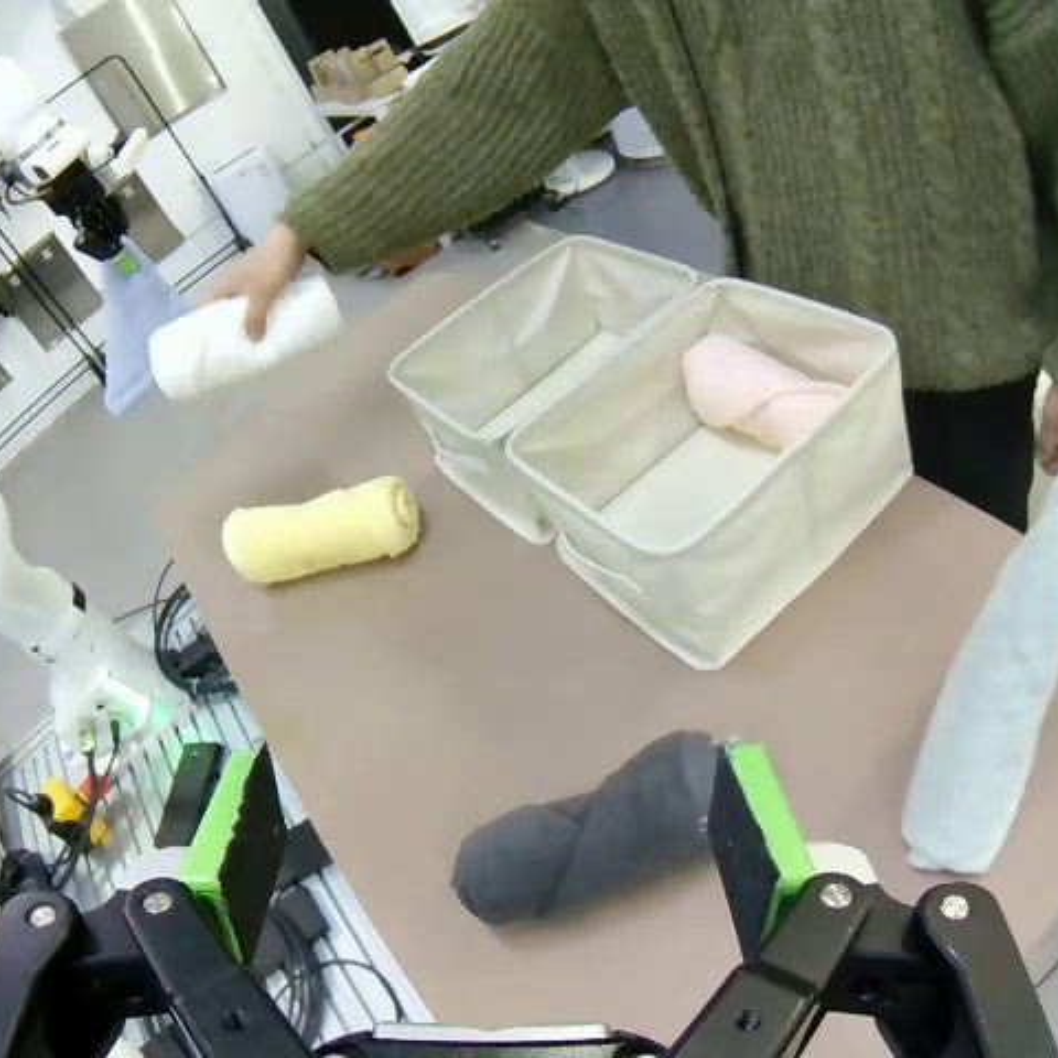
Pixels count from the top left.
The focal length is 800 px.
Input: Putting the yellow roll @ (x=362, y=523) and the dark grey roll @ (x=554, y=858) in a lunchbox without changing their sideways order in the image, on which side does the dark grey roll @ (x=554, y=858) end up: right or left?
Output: right
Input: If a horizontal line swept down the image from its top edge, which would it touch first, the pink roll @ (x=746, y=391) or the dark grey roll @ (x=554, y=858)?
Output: the pink roll
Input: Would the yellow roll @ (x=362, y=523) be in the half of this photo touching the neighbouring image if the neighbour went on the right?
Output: no
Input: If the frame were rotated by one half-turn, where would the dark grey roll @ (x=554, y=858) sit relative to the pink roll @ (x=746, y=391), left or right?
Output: right
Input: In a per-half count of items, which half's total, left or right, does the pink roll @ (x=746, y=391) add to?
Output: right
